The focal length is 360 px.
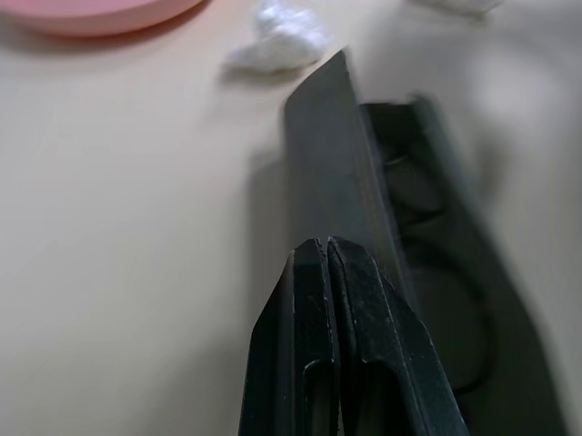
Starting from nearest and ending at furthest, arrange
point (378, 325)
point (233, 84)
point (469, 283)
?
point (378, 325) → point (469, 283) → point (233, 84)

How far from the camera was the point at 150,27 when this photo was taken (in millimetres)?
265

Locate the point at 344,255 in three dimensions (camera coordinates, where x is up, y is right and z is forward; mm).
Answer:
(-8, 10, 77)

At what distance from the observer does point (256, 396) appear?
0.055m

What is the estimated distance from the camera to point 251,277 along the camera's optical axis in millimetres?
154

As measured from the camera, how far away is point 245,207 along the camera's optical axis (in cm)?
17.5

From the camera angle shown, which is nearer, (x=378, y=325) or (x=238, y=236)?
(x=378, y=325)

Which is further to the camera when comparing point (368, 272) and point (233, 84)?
point (233, 84)

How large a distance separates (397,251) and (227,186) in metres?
0.108

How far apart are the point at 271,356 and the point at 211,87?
0.202m

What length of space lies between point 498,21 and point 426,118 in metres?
0.176

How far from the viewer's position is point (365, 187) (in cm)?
11.2

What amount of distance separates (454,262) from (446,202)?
22 millimetres

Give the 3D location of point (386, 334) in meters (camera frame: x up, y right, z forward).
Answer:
(-0.020, 0.015, 0.061)

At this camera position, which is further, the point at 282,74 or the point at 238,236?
the point at 282,74

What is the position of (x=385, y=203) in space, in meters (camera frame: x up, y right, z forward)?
(0.005, 0.028, 0.113)

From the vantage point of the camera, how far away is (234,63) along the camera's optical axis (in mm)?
238

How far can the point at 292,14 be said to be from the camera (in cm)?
21.2

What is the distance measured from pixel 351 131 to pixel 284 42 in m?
0.109

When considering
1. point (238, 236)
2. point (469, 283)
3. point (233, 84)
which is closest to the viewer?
point (469, 283)

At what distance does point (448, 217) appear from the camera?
12.3 cm

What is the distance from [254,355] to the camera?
2.39 inches

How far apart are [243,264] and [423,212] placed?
0.078 meters
